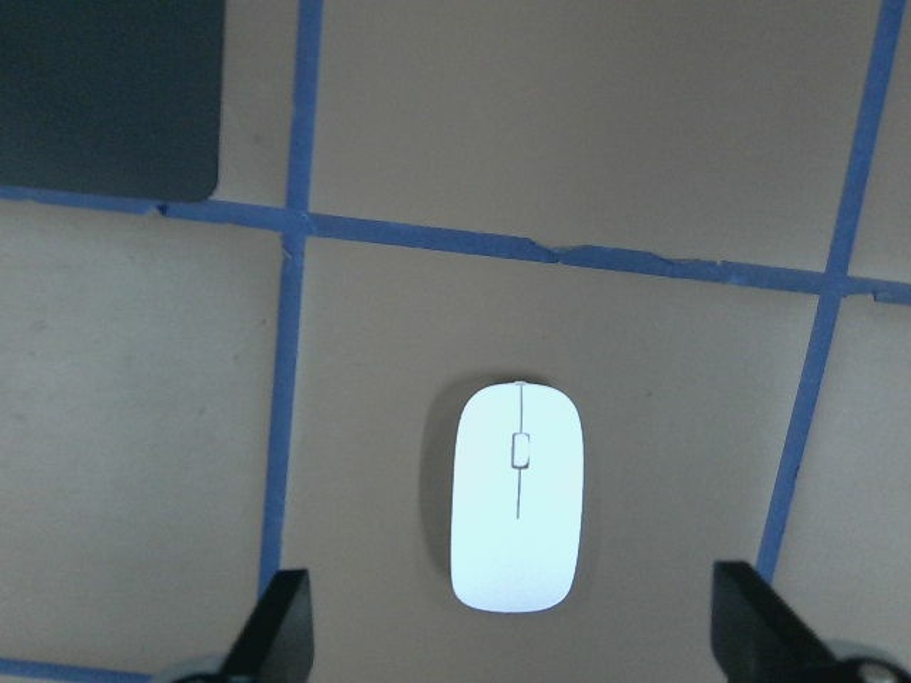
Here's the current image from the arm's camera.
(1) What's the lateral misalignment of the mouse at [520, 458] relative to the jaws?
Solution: 0.6 in to the right.
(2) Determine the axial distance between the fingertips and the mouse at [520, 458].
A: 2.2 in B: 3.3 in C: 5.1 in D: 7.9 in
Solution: C
